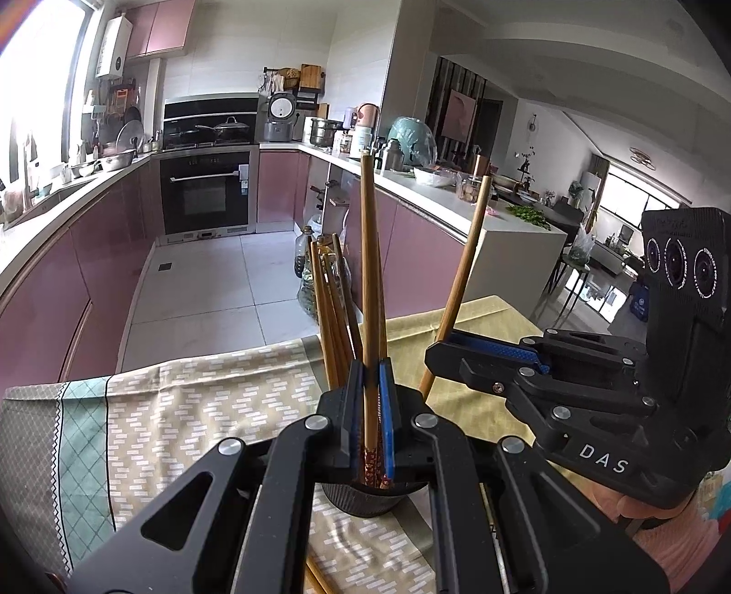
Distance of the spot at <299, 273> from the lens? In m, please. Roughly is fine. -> Looking through the camera, the spot at <299, 273> is about 1.81 meters away.
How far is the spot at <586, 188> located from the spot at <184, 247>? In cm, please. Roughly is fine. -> A string stretched from the spot at <586, 188> to the spot at <184, 247> would measure 757 centimeters.
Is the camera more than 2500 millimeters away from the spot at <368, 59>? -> no
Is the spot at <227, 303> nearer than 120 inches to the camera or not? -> yes
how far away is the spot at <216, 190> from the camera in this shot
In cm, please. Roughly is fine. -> The spot at <216, 190> lies at roughly 191 centimeters from the camera.
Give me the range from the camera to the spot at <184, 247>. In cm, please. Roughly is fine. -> The distance between the lens and the spot at <184, 247> is 193 centimeters.
